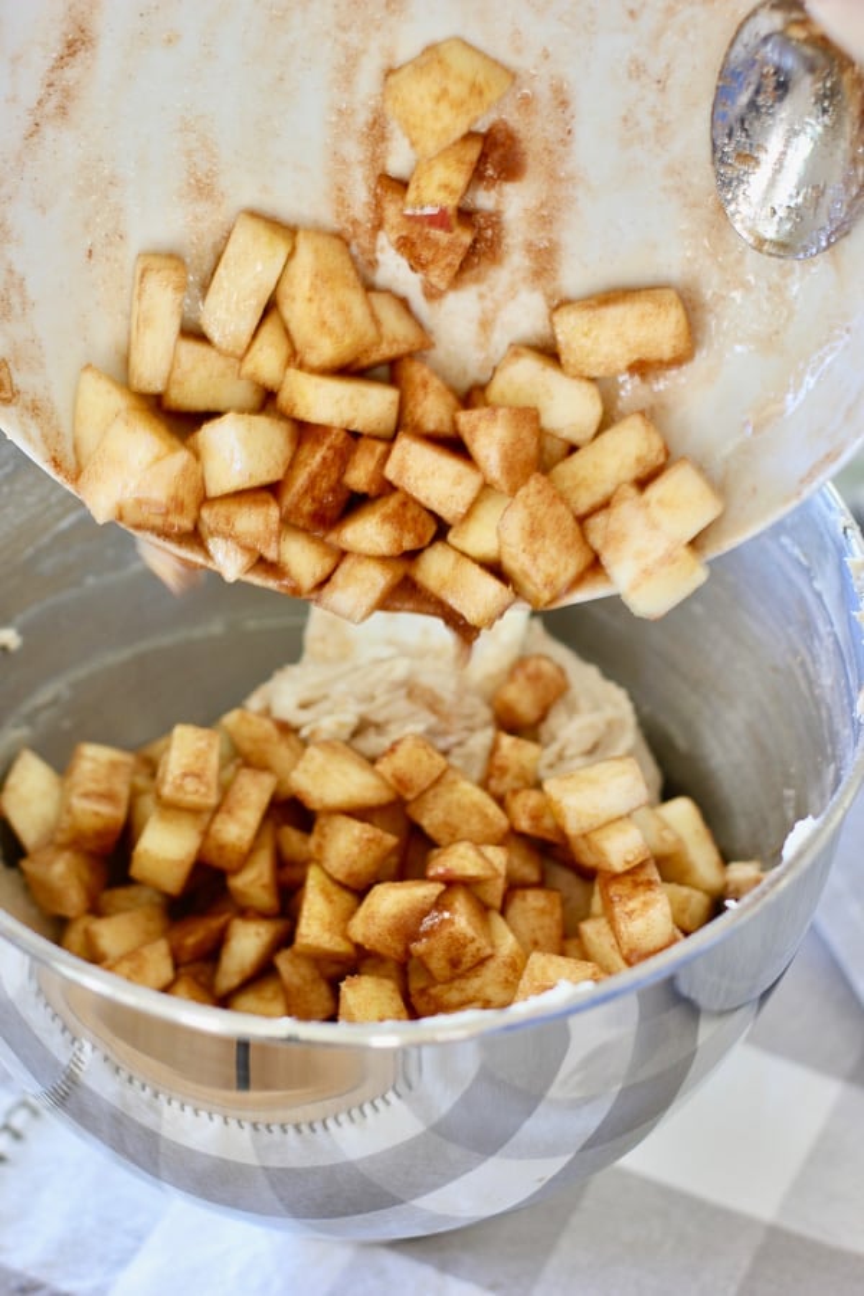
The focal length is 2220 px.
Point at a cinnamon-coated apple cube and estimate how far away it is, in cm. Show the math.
Pixel: (244, 281)
Endpoints: (219, 349), (267, 218)
Size in pixels = √((267 - 219)² + (349 - 218)²) = 140 px
Actual size ≈ 3.0 cm
Depth = focal length × actual size / size in pixels = 2220 × 3.0 / 140 = 47.6 cm
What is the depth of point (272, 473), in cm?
48.4
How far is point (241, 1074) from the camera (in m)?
0.399
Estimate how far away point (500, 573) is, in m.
0.491
